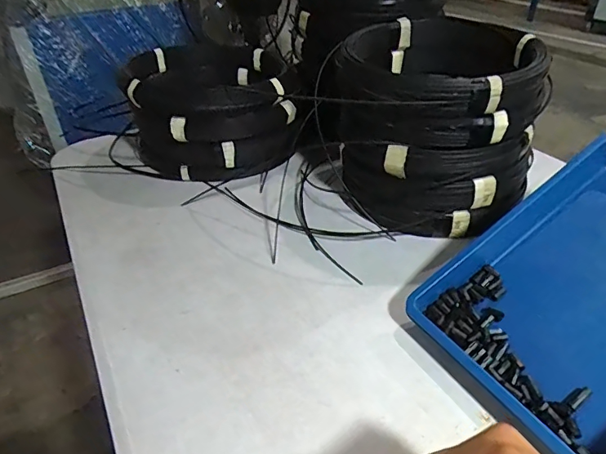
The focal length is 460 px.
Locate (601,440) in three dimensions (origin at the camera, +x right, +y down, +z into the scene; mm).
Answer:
(242, 173, 370)

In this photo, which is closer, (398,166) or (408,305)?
(408,305)

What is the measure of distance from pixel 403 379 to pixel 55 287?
149.4 cm

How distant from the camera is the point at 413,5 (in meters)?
0.734

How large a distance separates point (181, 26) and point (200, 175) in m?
0.885

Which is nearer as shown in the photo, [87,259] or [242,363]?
[242,363]

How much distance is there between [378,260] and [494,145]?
7.77 inches

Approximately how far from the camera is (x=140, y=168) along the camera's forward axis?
74.8 centimetres

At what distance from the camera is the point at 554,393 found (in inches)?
15.89

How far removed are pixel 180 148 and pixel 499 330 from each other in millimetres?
515

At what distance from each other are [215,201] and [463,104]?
376mm

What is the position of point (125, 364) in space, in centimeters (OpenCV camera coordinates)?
(-17.5, 13.5, 44.9)

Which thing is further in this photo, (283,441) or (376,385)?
(376,385)

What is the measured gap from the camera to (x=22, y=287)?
5.069 ft

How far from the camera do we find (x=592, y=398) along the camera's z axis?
39.0 centimetres

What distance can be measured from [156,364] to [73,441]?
986 mm

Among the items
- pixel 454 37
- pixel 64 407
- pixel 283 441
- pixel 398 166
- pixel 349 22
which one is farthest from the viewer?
pixel 64 407

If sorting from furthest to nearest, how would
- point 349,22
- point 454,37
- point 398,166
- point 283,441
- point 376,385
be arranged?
1. point 349,22
2. point 454,37
3. point 398,166
4. point 376,385
5. point 283,441

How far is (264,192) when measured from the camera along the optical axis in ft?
2.357

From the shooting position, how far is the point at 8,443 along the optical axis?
1180 mm

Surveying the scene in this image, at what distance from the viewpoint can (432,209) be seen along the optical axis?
57.9 centimetres

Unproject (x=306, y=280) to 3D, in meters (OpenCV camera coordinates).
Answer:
(0.005, 0.066, 0.560)

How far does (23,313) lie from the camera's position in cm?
156.4
